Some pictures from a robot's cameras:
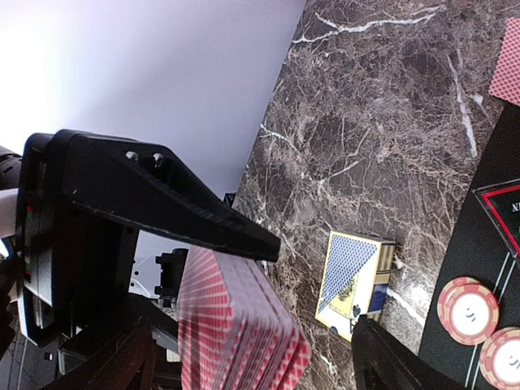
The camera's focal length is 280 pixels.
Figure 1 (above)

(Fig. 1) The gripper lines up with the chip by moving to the right.
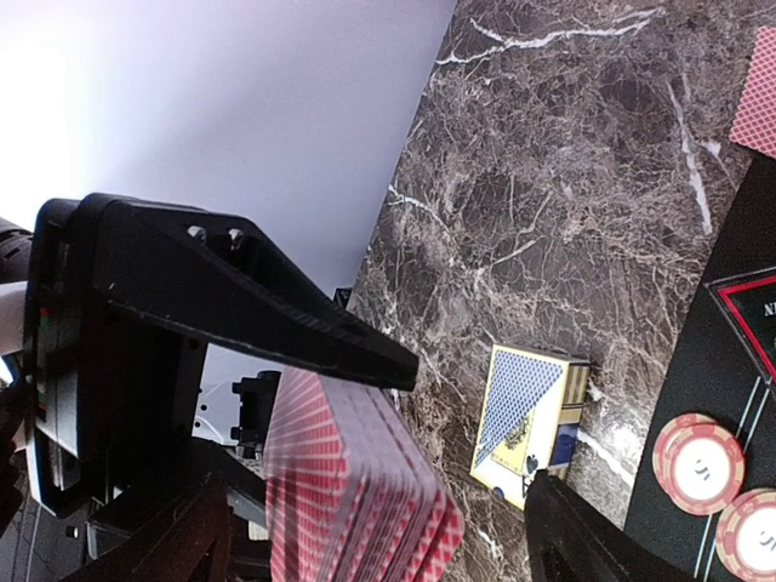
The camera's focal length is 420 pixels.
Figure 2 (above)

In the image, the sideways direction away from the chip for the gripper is left.
